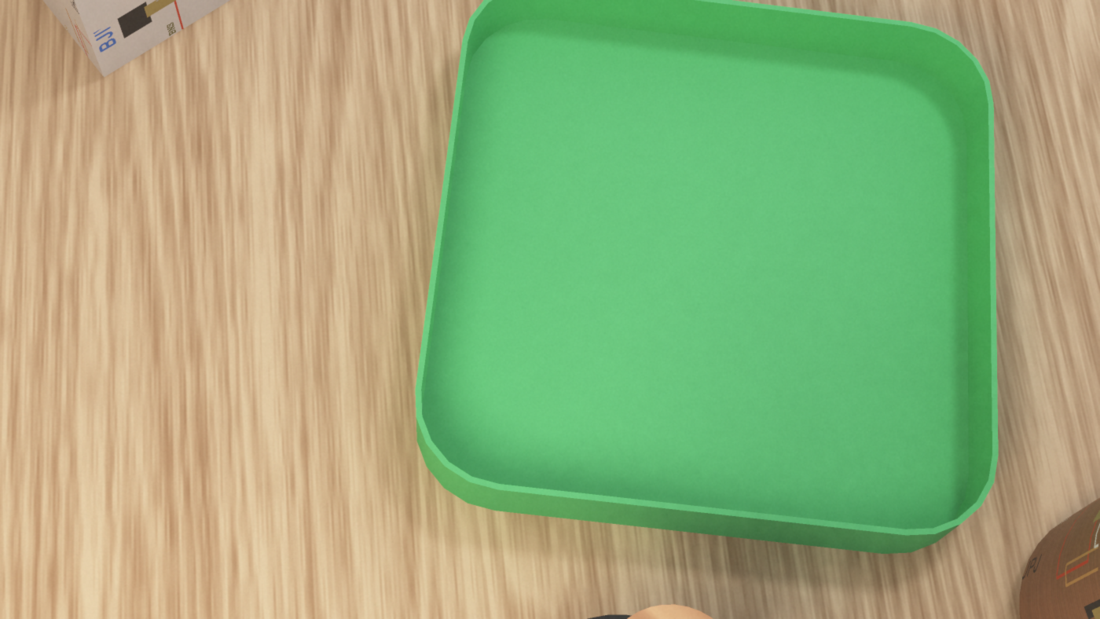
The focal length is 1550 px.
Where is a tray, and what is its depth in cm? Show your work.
Location: (716, 273)
Edge pixels: (436, 235), (995, 297)
Span in pixels = √((995 − 436)² + (297 − 235)²) = 562 px
True span ≈ 21.0 cm
Depth = focal length × true span ÷ span in pixels = 1550 × 21.0 ÷ 562 = 57.9 cm
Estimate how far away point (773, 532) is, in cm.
55.2
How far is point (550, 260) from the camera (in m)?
0.596
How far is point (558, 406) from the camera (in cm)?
57.4
